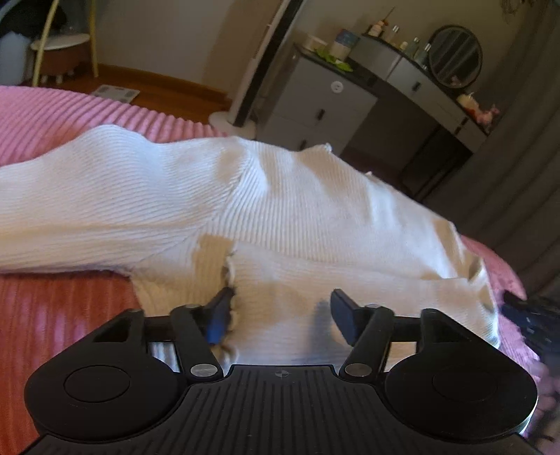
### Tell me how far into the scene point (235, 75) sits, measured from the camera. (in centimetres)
roughly 124.2 cm

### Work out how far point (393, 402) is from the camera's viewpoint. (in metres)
roughly 0.047 m

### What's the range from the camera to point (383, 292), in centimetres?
roughly 16.5 cm

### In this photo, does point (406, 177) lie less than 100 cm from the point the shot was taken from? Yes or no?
no

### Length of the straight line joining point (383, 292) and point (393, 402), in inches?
roughly 5.0 in

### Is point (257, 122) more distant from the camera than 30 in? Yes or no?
yes

